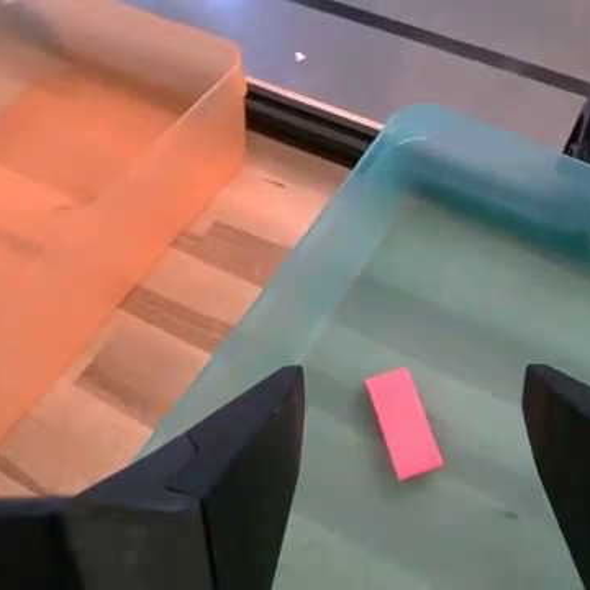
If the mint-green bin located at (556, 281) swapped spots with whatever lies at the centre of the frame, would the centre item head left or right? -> Right
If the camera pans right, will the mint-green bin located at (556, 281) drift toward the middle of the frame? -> Yes
